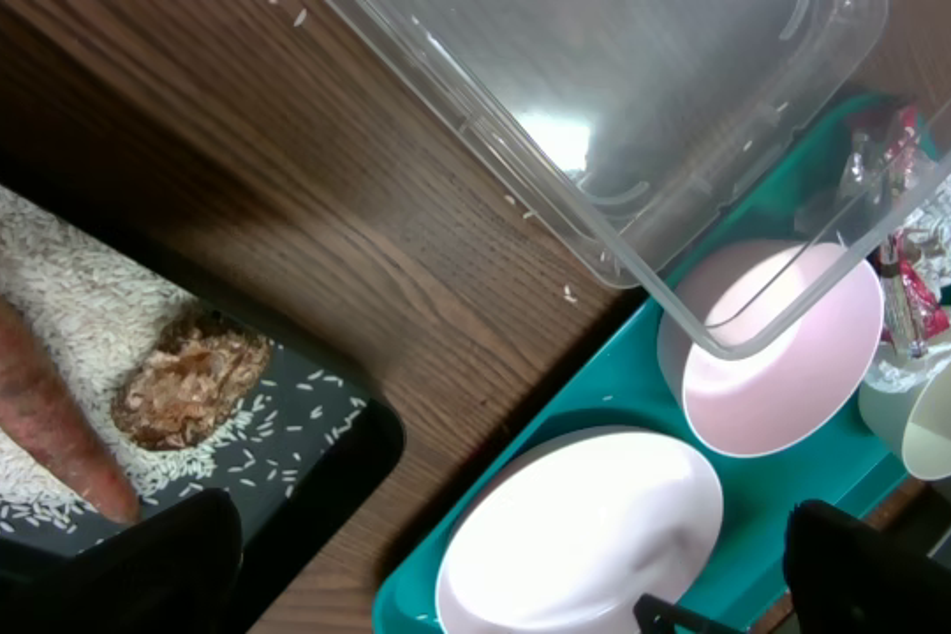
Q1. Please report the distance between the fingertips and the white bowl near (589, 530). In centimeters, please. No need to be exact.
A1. 29 cm

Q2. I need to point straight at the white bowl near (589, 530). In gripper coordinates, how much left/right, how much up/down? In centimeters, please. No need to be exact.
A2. right: 5 cm, down: 21 cm

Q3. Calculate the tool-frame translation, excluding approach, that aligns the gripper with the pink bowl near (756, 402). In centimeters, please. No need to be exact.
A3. right: 14 cm, down: 12 cm

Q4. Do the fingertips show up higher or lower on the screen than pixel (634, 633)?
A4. higher

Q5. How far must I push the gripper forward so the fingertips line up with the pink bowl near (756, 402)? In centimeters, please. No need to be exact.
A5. 21 cm

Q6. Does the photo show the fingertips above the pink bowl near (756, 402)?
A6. no

